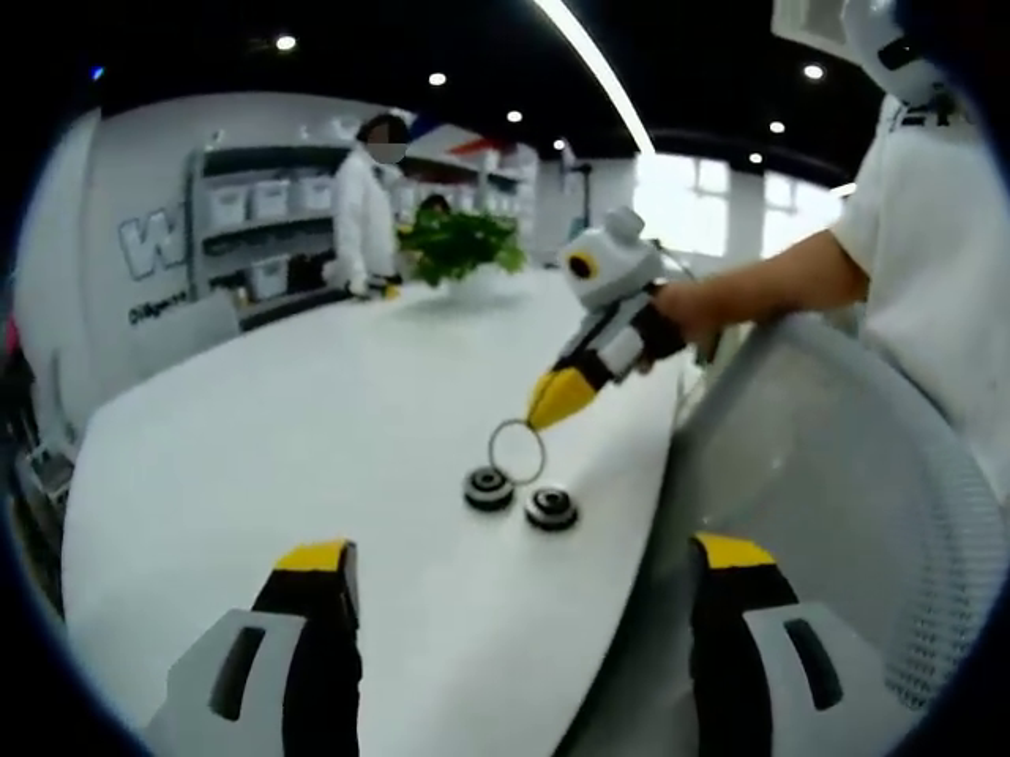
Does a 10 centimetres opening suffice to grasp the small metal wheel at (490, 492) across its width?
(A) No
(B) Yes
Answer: B
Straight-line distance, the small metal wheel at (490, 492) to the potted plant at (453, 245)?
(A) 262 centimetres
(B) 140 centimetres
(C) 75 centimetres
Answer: C
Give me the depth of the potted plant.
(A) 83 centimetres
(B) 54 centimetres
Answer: A
